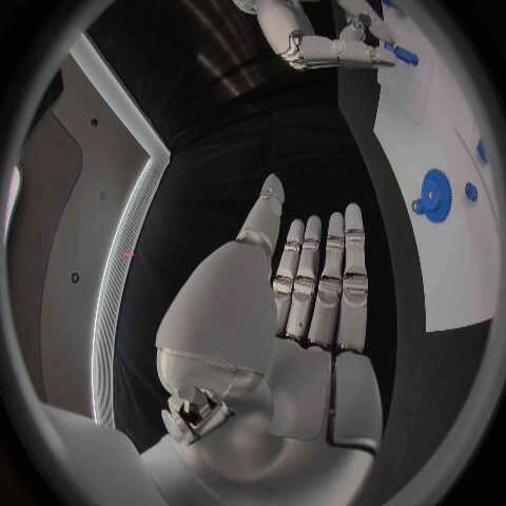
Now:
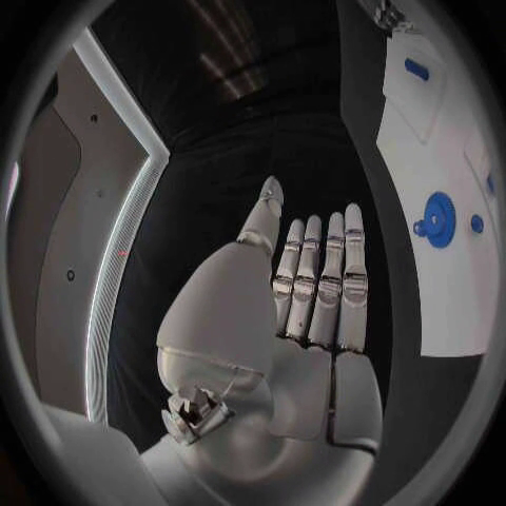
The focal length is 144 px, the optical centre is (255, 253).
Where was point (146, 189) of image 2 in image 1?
[147, 190]
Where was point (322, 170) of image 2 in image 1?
[322, 163]
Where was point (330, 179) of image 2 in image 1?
[330, 172]
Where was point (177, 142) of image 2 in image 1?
[178, 142]
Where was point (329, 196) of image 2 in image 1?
[330, 188]
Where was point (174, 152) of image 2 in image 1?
[175, 152]
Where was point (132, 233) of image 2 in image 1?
[135, 235]
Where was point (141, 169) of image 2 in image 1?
[142, 170]
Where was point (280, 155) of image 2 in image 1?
[280, 150]
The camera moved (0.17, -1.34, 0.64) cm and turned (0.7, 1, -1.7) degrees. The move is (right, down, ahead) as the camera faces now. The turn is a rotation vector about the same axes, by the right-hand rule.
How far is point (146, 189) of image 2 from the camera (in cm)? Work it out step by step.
In image 1: (147, 190)
Lens distortion: too large to triangulate
Depth: about 134.2 cm
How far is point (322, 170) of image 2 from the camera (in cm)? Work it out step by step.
In image 1: (322, 163)
Lens distortion: too large to triangulate
Depth: about 66.4 cm
